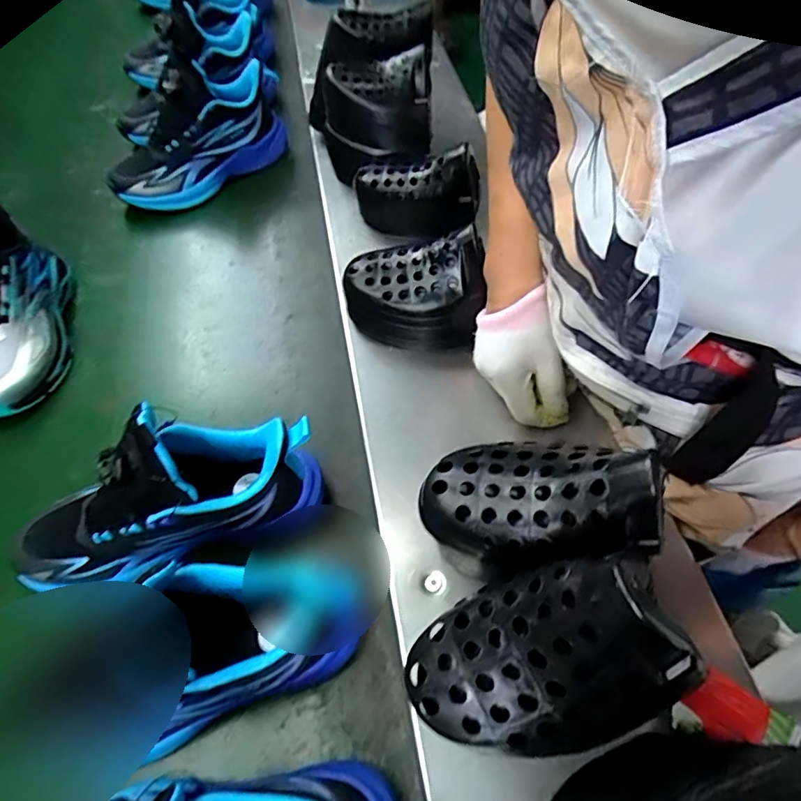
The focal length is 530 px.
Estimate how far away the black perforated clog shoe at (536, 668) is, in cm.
25.4
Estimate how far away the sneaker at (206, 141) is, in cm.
68.6
